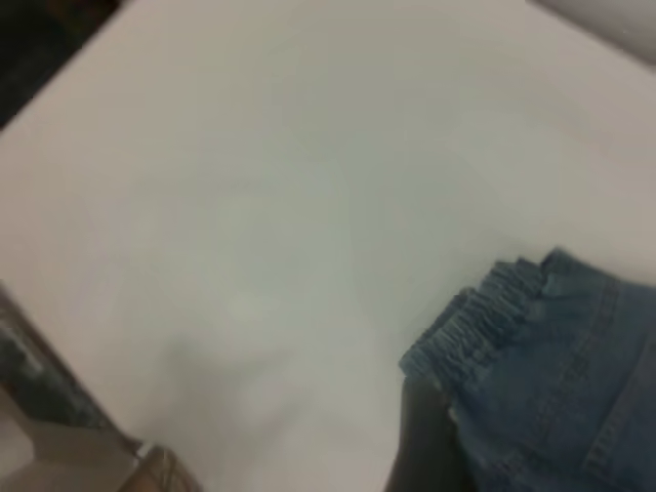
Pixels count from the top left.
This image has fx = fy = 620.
I'd like the distance from the camera to the point at 486,71. 23.4 in
The point at 486,71 and the point at 612,196: distance? 6.5 in
Is the point at 470,74 in excess of 11 in from the lens? True or false? True
Looking at this photo, what's the depth of the point at 612,196? 21.3 in
